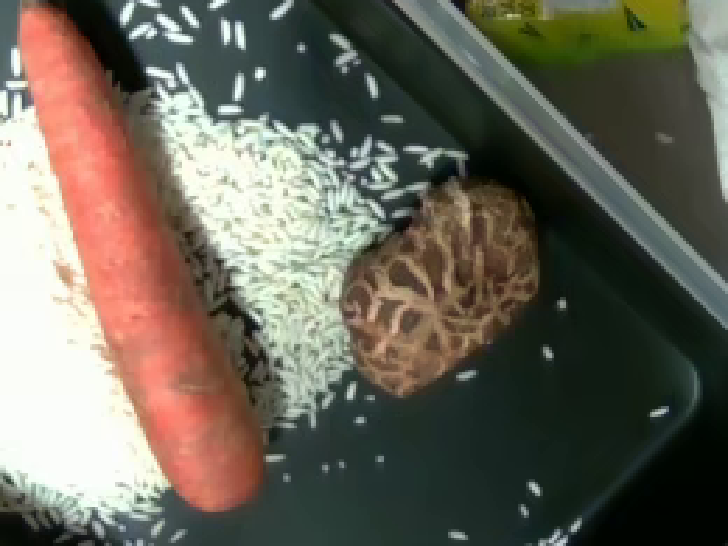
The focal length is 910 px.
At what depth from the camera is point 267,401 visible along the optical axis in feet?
0.869

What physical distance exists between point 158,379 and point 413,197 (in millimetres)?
84

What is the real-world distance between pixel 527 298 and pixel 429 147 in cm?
4.9

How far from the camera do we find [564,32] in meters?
0.227

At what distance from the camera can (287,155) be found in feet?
0.802

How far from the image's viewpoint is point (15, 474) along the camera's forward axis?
0.261 m

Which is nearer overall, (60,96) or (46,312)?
(60,96)

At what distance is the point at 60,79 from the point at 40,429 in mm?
101

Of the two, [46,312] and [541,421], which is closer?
[46,312]

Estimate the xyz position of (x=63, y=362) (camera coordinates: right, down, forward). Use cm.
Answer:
(-8.2, 2.5, 25.3)

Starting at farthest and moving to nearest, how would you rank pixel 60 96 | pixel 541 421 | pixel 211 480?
pixel 541 421, pixel 211 480, pixel 60 96

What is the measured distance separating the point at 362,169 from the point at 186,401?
0.253ft

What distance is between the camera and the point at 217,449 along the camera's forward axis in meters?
0.236

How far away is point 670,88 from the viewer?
0.255m

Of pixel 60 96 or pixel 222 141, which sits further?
pixel 222 141

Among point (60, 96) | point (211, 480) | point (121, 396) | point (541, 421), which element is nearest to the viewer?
point (60, 96)

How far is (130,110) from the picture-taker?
235 millimetres

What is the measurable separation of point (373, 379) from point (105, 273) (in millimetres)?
77

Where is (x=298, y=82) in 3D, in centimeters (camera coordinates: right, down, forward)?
(-1.7, -4.9, 24.0)

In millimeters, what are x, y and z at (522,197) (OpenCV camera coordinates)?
(45, -21, 256)

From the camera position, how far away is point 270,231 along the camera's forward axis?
9.84 inches

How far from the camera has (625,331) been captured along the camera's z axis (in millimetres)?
276

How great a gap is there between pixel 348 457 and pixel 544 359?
67mm
